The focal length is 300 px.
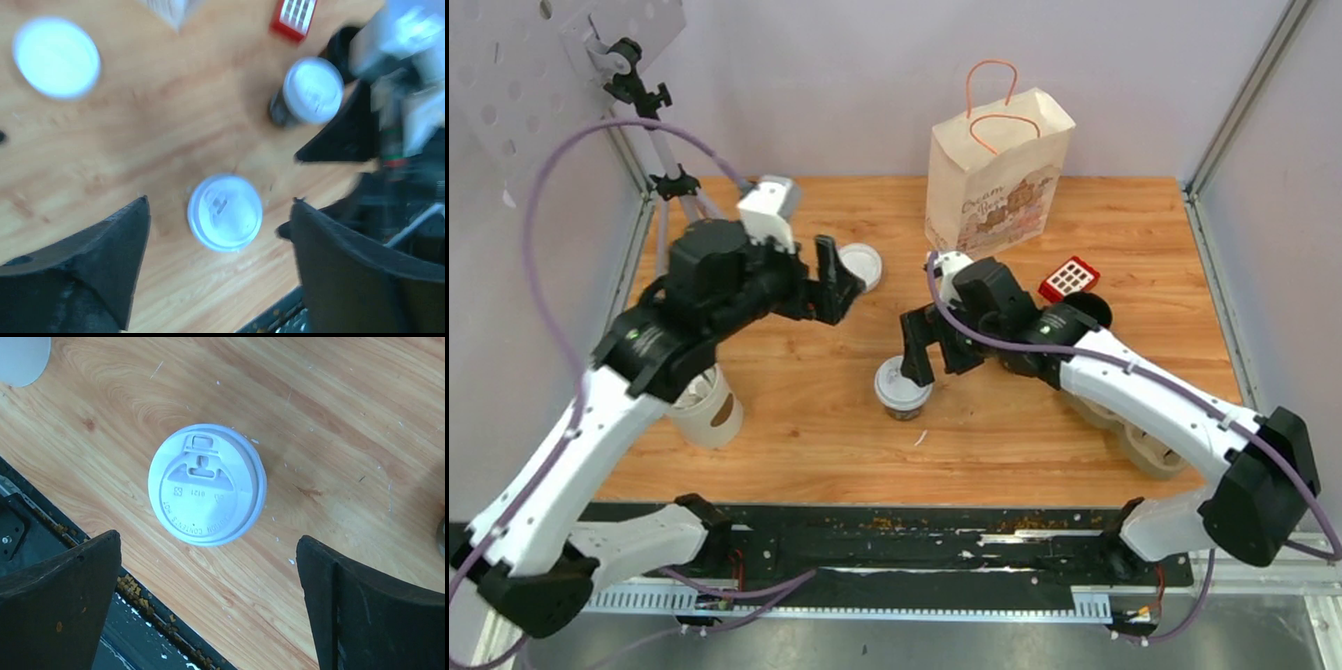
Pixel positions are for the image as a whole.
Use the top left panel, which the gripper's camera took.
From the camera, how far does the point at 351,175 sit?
536 millimetres

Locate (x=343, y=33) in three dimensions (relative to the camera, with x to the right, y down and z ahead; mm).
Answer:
(182, -201, 453)

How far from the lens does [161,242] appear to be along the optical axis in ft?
1.351

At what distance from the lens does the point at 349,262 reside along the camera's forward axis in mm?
83

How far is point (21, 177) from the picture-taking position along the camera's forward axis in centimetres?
37.3

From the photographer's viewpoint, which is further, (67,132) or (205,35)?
(205,35)

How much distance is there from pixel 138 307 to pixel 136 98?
288 mm

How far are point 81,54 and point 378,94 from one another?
349mm

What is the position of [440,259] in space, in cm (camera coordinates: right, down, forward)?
(35.3, 15.1, 48.0)

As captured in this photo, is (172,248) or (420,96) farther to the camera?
(172,248)

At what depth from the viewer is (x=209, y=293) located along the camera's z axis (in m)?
0.420

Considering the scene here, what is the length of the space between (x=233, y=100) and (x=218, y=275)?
27.1 cm

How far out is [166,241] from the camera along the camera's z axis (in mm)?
414

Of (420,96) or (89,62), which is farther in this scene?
(89,62)

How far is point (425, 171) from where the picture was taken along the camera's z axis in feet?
0.645

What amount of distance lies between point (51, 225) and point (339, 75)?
0.449 meters

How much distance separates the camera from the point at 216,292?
0.423 m
